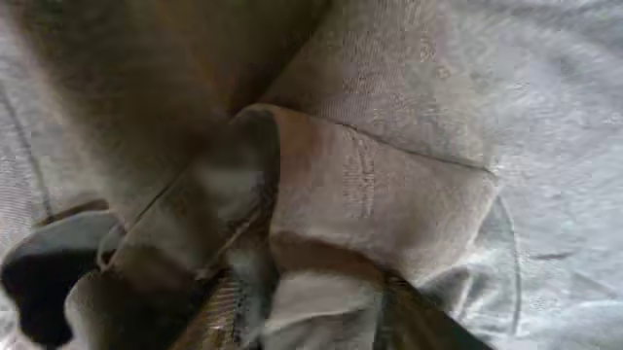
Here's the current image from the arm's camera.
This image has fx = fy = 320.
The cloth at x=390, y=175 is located 4.2 centimetres from the end effector's fingertips.
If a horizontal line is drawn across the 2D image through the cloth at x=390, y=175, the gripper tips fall below it.
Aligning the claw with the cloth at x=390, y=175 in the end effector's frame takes 2.4 centimetres right and 3.1 centimetres up.
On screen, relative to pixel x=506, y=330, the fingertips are higher.
